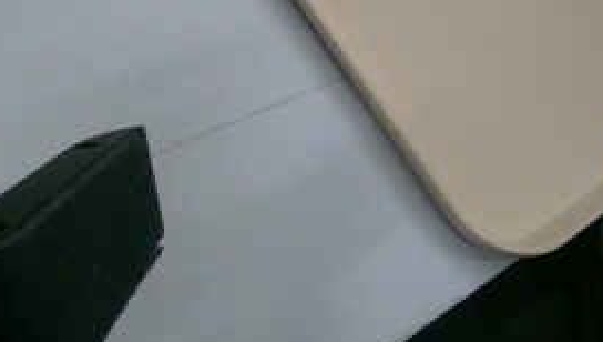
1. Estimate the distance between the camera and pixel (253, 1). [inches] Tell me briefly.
9.0 inches, roughly.
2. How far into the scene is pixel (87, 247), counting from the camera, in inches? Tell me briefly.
3.0 inches from the camera.
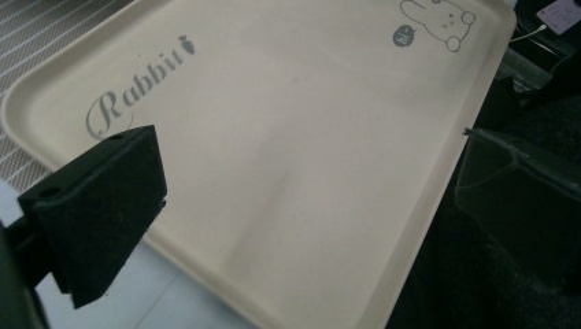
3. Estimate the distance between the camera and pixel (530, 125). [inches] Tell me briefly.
10.5 inches, roughly.
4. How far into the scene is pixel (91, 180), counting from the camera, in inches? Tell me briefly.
2.4 inches from the camera.
